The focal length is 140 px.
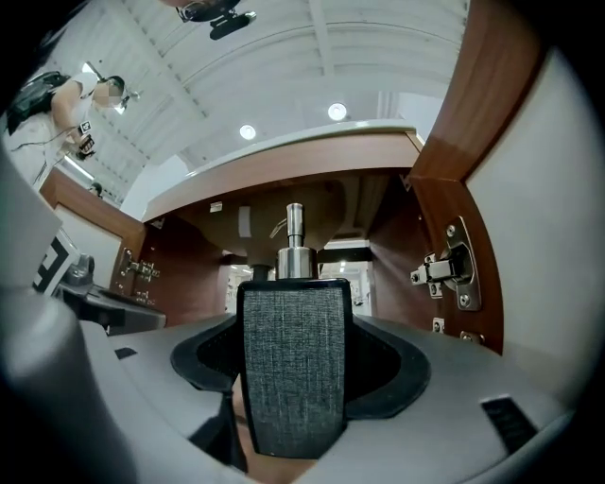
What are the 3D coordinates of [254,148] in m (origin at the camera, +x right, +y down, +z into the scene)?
(-0.066, -0.138, 0.182)

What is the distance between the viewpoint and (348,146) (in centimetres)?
14.1

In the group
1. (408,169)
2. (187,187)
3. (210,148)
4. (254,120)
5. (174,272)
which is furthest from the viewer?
(210,148)

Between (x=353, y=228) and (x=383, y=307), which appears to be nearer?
(x=383, y=307)

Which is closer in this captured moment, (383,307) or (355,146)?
(355,146)

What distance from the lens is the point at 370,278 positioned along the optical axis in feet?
1.384

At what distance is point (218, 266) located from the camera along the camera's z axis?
1.707ft

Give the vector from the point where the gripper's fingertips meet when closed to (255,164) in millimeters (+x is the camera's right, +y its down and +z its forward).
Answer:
(-51, -155, 62)

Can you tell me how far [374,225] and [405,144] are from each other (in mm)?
245

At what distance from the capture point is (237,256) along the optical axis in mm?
561

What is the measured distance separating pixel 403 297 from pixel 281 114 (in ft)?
17.677

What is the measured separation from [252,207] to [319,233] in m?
0.145

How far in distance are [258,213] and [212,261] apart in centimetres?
36.9

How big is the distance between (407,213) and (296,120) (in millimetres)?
5312

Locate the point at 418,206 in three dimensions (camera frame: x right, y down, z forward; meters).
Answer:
(0.148, -0.046, 0.146)

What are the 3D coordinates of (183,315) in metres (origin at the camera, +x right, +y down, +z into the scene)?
(-0.355, 0.221, 0.338)

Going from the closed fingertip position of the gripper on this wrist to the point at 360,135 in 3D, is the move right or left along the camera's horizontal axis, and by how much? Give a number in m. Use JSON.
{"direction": "right", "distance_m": 0.082}

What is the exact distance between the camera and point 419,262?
0.506ft

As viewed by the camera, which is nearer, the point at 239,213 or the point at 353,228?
the point at 239,213

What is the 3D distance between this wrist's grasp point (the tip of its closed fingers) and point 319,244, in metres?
0.242

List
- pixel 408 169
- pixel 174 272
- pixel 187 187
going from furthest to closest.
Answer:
pixel 174 272
pixel 187 187
pixel 408 169

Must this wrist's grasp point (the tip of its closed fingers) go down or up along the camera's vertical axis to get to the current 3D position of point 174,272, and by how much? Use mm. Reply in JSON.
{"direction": "down", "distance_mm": 33}

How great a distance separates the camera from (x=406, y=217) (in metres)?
0.184

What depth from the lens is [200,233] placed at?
44.1 centimetres

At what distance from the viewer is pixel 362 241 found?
466mm

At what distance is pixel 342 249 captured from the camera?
469mm

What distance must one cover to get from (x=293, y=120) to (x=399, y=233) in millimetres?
5321
